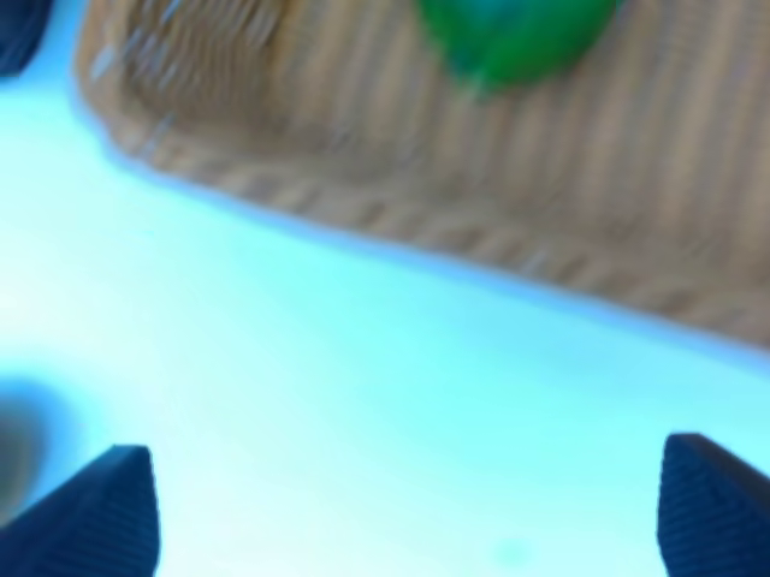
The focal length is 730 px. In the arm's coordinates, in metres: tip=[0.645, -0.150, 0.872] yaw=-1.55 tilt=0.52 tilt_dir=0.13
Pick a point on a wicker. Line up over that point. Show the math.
Wicker: at (361, 134)
Where the gripper would land: (406, 420)
Offset right in the image ≈ -0.016 m
Offset up in the image ≈ 0.102 m
Image right, in the arm's axes = (cos(yaw), sin(yaw)) = (cos(-1.55), sin(-1.55)) = (0.021, -1.000)
Image up, in the arm's axes = (-sin(yaw), cos(yaw)) = (1.000, 0.021)
Move = offset right * image right + offset up * image up = -0.016 * (0.021, -1.000) + 0.102 * (1.000, 0.021) = (0.102, 0.018) m
Goal = tip + move = (0.645, -0.150) + (0.102, 0.018) = (0.747, -0.132) m
Distance to move = sqrt(0.102^2 + 0.018^2) = 0.104 m
Lined up before moving (within 0.02 m)? 0.104 >= 0.02, so no
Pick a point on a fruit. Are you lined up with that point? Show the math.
Fruit: at (519, 30)
Where the gripper would land: (406, 420)
Offset right in the image ≈ 0.035 m
Offset up in the image ≈ 0.120 m
Image right, in the arm's axes = (cos(yaw), sin(yaw)) = (cos(-1.55), sin(-1.55)) = (0.021, -1.000)
Image up, in the arm's axes = (-sin(yaw), cos(yaw)) = (1.000, 0.021)
Move = offset right * image right + offset up * image up = 0.035 * (0.021, -1.000) + 0.120 * (1.000, 0.021) = (0.121, -0.032) m
Goal = tip + move = (0.645, -0.150) + (0.121, -0.032) = (0.766, -0.182) m
Distance to move = sqrt(0.121^2 + (-0.032)^2) = 0.125 m
Lined up (within 0.02 m)? 0.125 >= 0.02, so no
